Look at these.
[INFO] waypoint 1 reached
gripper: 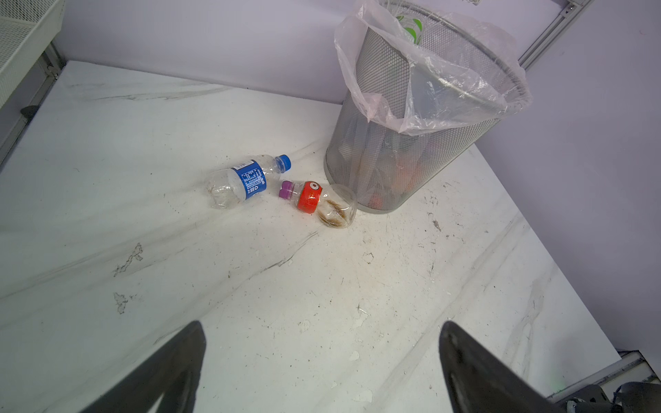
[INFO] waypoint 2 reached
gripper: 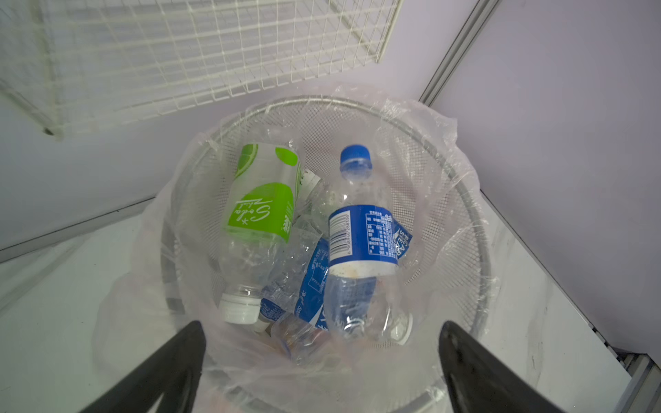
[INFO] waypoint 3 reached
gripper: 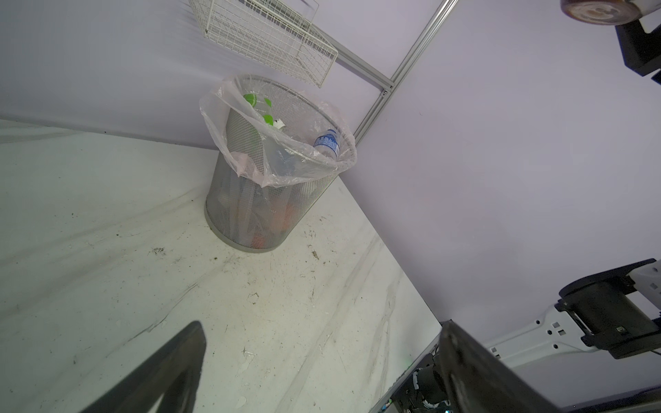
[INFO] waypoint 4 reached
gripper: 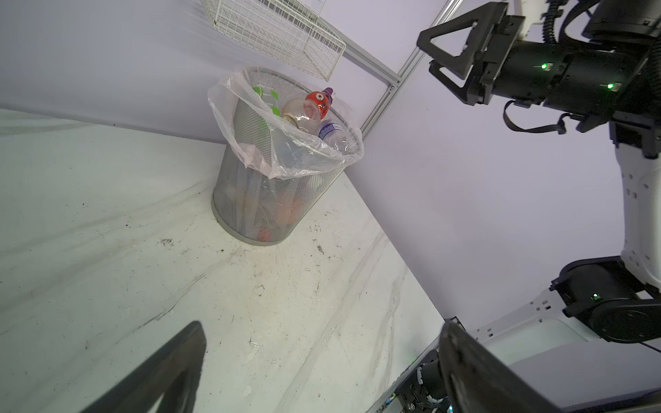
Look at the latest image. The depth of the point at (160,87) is 55.5 cm.
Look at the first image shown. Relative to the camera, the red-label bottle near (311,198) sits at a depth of 41.2 cm.
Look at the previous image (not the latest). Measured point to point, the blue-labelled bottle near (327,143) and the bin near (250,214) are 19.7 cm apart.
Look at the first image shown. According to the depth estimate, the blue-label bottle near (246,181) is 38.4 cm from the camera.
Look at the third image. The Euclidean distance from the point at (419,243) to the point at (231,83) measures 77.3 cm.
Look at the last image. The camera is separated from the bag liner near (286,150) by 33.1 cm.
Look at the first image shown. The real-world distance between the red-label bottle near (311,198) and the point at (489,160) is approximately 76.6 cm.
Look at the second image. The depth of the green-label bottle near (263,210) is 18.8 cm.
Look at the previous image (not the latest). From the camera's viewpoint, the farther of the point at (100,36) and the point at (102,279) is the point at (100,36).
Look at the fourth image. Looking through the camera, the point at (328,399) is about 41.0 cm away.
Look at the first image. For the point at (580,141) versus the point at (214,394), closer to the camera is the point at (214,394).
